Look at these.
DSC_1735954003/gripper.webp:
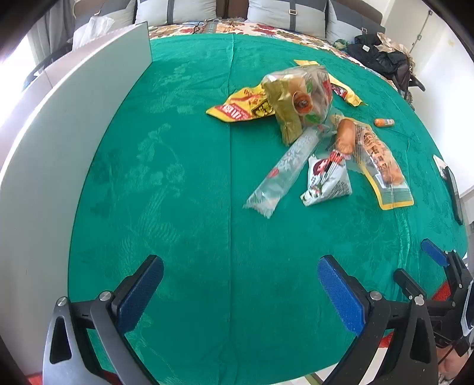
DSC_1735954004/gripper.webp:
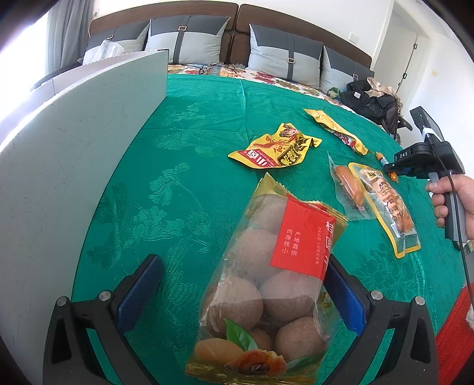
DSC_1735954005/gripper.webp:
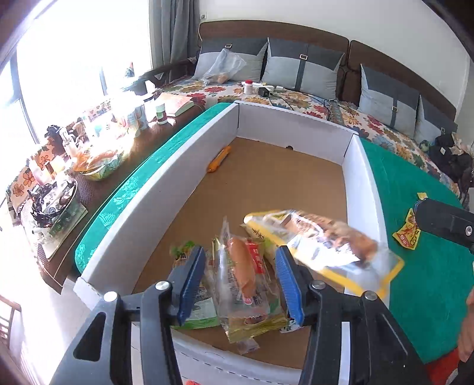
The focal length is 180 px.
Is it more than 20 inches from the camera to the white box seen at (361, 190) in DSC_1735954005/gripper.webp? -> no
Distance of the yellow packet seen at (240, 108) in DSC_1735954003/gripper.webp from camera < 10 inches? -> yes
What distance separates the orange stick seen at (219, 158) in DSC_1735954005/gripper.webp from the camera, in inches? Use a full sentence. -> The scene depth at the orange stick seen at (219, 158) in DSC_1735954005/gripper.webp is 14.8 inches.
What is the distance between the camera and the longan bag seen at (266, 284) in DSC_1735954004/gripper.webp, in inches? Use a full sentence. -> Relative to the camera, the longan bag seen at (266, 284) in DSC_1735954004/gripper.webp sits at a depth of 3.0 inches.
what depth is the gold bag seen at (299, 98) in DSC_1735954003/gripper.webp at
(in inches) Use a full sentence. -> Relative to the camera, the gold bag seen at (299, 98) in DSC_1735954003/gripper.webp sits at a depth of 5.7 inches.
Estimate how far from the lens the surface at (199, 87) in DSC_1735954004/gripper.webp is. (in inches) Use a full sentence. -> From where the picture was taken, the surface at (199, 87) in DSC_1735954004/gripper.webp is about 13.8 inches away.
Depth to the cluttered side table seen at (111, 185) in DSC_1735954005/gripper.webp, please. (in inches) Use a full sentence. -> Along the camera's viewing axis, the cluttered side table seen at (111, 185) in DSC_1735954005/gripper.webp is 17.1 inches out.
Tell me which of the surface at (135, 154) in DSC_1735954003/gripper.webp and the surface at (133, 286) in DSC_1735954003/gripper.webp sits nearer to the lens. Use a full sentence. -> Between the surface at (135, 154) in DSC_1735954003/gripper.webp and the surface at (133, 286) in DSC_1735954003/gripper.webp, the lens is nearest to the surface at (133, 286) in DSC_1735954003/gripper.webp.
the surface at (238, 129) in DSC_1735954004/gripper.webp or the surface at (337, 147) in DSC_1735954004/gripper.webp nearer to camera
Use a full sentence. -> Of the surface at (238, 129) in DSC_1735954004/gripper.webp and the surface at (337, 147) in DSC_1735954004/gripper.webp, the lower depth value goes to the surface at (238, 129) in DSC_1735954004/gripper.webp.
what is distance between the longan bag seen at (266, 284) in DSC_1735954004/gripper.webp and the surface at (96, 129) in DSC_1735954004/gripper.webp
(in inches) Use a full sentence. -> The Euclidean distance from the longan bag seen at (266, 284) in DSC_1735954004/gripper.webp to the surface at (96, 129) in DSC_1735954004/gripper.webp measures 6.6 inches.
